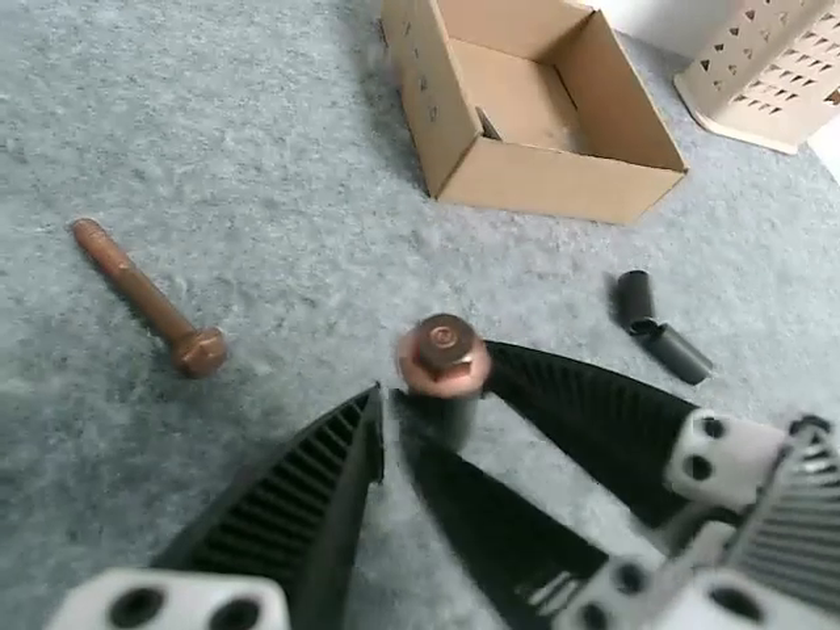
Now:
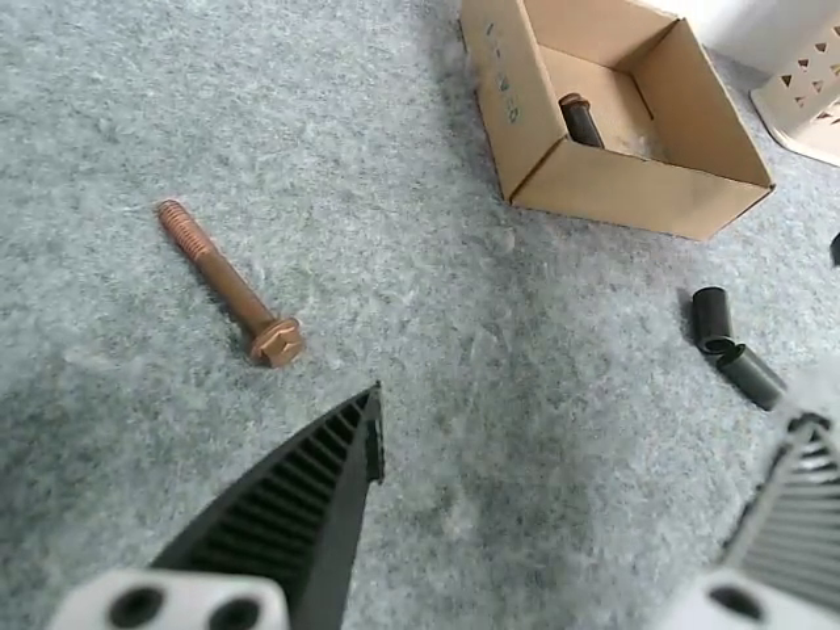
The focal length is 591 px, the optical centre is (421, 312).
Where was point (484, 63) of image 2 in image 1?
[405, 63]
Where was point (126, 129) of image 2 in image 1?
[36, 148]
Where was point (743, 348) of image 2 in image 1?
[665, 327]
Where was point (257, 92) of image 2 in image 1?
[173, 103]
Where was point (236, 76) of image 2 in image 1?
[151, 88]
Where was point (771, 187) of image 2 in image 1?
[684, 171]
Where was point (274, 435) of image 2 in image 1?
[202, 444]
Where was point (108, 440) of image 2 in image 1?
[29, 462]
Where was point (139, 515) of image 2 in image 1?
[69, 532]
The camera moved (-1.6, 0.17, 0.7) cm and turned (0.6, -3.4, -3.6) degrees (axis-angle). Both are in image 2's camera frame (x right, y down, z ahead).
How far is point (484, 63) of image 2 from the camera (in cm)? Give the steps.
Match in image 1: (405, 63)
Lens distortion: small
Without the rotation = (405, 63) rotated by (-0.6, 3.4, 3.6) degrees = (455, 71)
Shift in x = 455 - 484 = -29 px
Pixels from centre = 455 - 421 = 34 px
Depth = (focal length · move right - pixels from centre · move ahead) / shift = (591 · (-1.6) - 34 · 0.7) / (-29) = (-945.6 - 23.8) / (-29) = -969.4 / (-29) = 33.4 cm
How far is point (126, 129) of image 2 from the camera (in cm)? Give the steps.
Match in image 1: (36, 148)
Lens distortion: small
Without the rotation = (36, 148) rotated by (-0.6, 3.4, 3.6) degrees = (95, 138)
Shift in x = 95 - 126 = -31 px
Pixels from centre = 95 - 421 = -326 px
Depth = (focal length · move right - pixels from centre · move ahead) / shift = (591 · (-1.6) - (-326) · 0.7) / (-31) = (-945.6 - (-228.2)) / (-31) = -717.4 / (-31) = 23.1 cm
